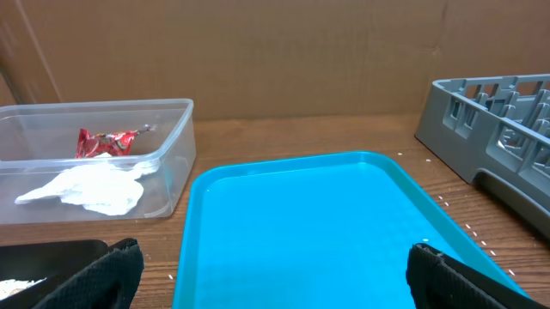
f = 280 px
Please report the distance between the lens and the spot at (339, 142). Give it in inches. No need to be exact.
20 inches
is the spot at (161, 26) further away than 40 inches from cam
Nope
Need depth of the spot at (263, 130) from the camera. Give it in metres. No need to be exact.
0.57 metres
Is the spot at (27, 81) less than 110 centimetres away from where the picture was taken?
Yep
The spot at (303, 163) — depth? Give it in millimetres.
437 millimetres
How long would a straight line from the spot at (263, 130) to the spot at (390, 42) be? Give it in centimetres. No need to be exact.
31 centimetres
